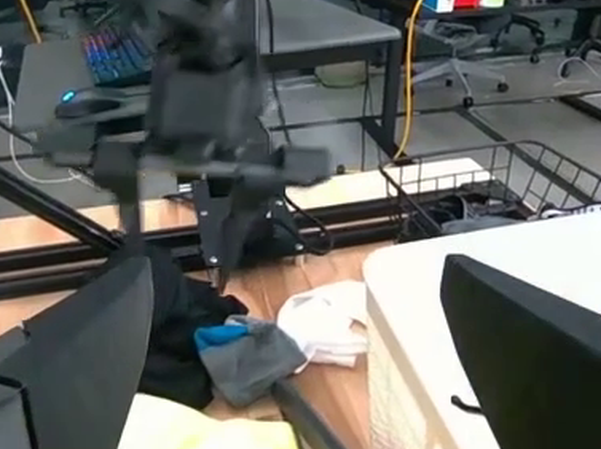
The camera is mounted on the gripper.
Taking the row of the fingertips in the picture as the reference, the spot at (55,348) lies below it.
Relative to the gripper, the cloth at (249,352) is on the left.
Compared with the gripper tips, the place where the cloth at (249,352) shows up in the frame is lower.
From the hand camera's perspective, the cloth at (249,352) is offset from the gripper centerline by 25.8 centimeters down.
